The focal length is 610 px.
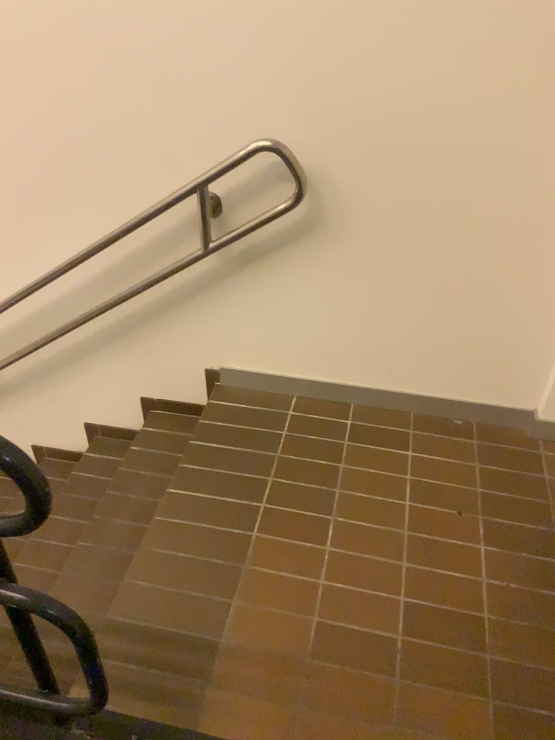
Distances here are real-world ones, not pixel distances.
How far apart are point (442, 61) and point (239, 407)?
1235mm

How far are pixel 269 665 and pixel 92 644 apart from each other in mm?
493

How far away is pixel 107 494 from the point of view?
84.8 inches

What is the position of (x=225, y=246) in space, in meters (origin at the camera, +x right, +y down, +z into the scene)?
(-0.16, -0.36, 1.89)

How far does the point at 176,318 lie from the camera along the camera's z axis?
83.8 inches

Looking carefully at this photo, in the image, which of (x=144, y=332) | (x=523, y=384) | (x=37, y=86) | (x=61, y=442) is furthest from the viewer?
(x=61, y=442)

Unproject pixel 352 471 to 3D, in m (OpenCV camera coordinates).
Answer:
(0.24, 0.34, 1.90)

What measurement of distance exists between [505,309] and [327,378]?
0.63 metres

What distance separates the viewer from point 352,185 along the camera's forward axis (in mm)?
1706

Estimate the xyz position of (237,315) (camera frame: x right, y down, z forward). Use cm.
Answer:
(-13, -16, 206)

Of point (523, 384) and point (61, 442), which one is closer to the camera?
point (523, 384)

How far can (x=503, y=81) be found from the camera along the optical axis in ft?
4.82

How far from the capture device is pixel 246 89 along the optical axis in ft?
5.30

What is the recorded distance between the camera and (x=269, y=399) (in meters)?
2.19

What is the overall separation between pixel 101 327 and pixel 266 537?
1013 millimetres

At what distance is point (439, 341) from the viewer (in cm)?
195

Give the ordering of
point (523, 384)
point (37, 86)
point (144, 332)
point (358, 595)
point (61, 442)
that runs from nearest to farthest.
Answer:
point (358, 595), point (37, 86), point (523, 384), point (144, 332), point (61, 442)

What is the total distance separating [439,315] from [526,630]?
901 mm

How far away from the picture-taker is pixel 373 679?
139cm

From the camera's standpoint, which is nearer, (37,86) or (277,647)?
(277,647)

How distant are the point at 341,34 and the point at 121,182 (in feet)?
2.53

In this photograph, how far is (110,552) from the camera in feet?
6.15
